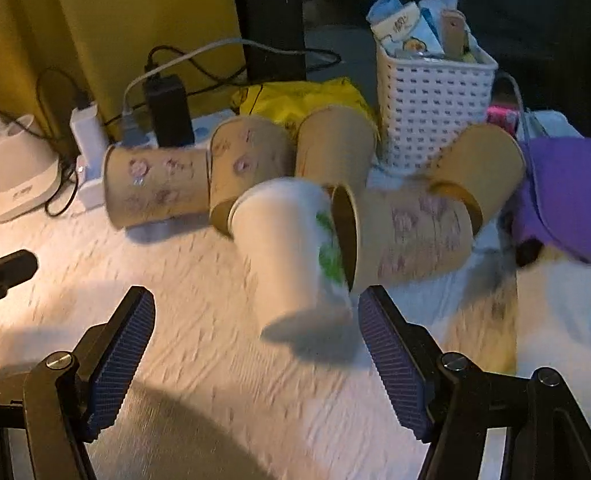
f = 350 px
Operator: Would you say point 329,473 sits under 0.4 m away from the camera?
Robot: Yep
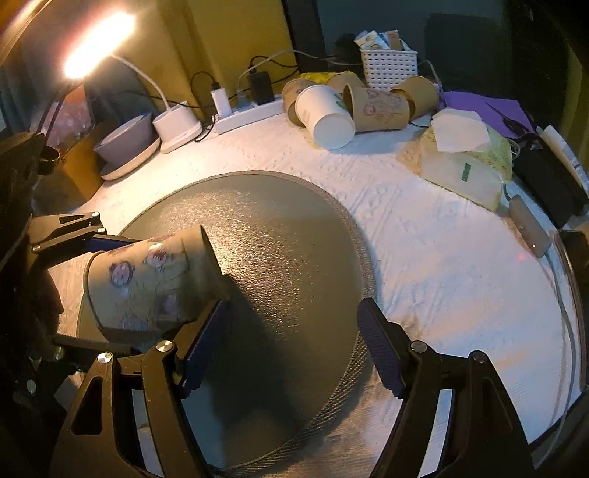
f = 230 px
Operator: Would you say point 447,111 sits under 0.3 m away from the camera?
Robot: Yep
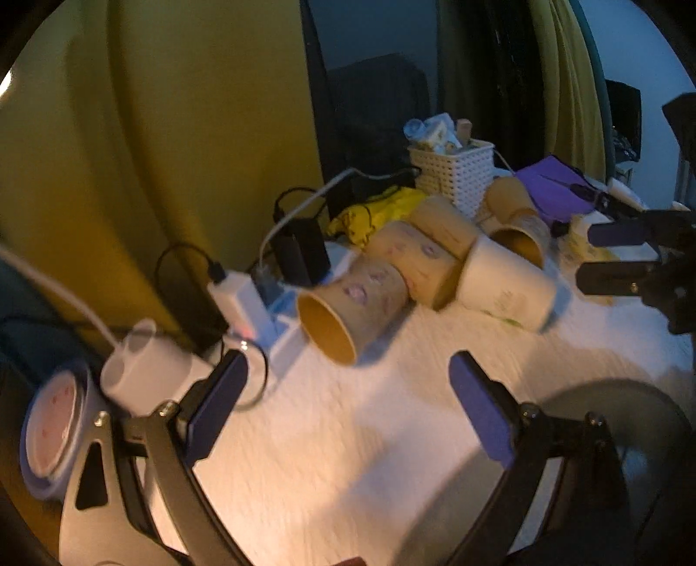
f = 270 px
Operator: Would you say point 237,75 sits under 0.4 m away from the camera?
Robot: Yep
